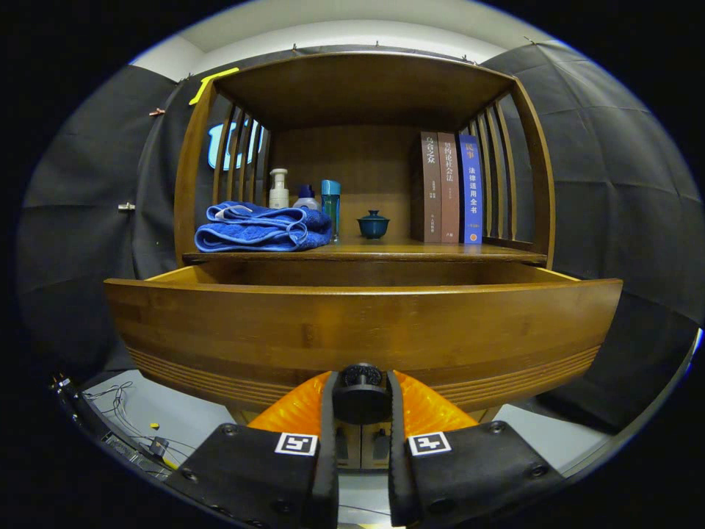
### How much distance separates the camera from the teal bottle seen at x=330, y=202?
The camera is 472 millimetres from the teal bottle seen at x=330, y=202.

### Can you tell how far the small dark lidded cup seen at x=373, y=224 is from the camera?
I'd say 497 millimetres.

### Camera-to-point at x=232, y=245 range?
Roughly 299 millimetres from the viewpoint.

### The folded blue towel seen at x=264, y=225 is how far from the camera?
That's 306 millimetres.

### The wooden drawer seen at x=360, y=323 is how far from the camera?
Somewhere near 147 millimetres.

### From this vantage point, how far off is the white pump bottle seen at x=279, y=189?
Approximately 483 millimetres.

### Along the viewing direction, how far away is the point at x=496, y=170?
Its depth is about 382 millimetres.

### I'd like the distance from the camera to the point at x=538, y=168.
Roughly 250 millimetres from the viewpoint.

